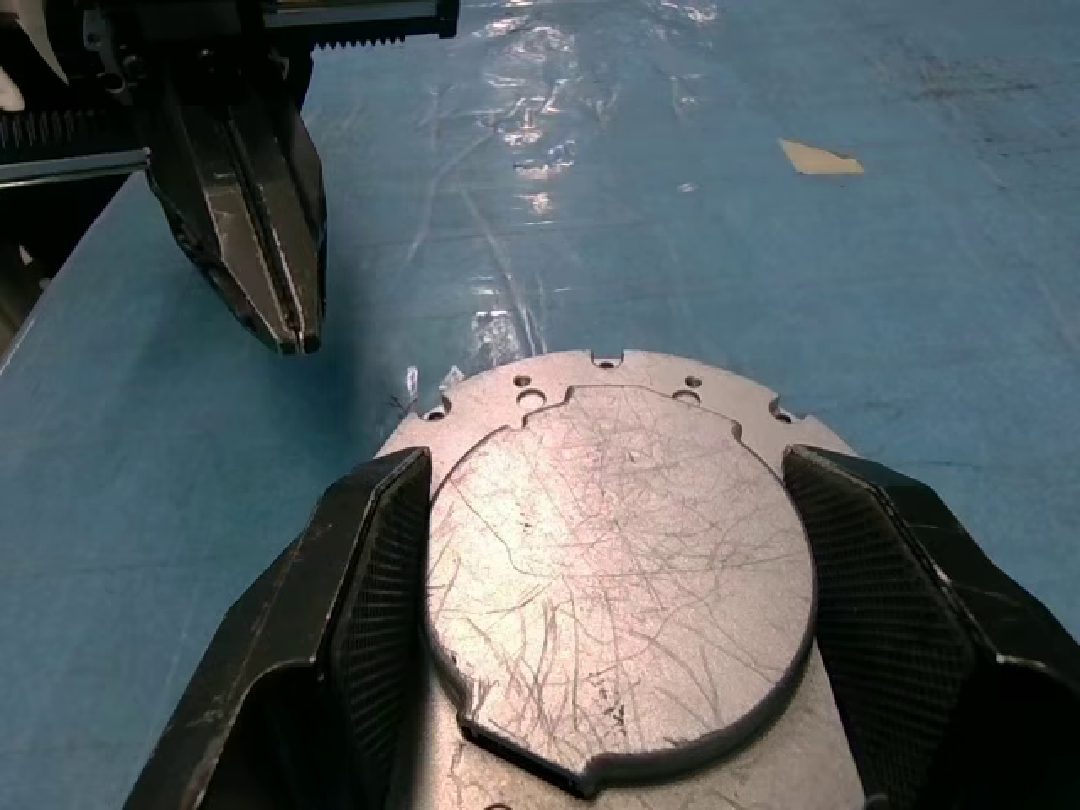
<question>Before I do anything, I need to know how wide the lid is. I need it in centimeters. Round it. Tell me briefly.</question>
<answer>5 cm or so.</answer>
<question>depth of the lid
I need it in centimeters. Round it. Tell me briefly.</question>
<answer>About 9 cm.</answer>
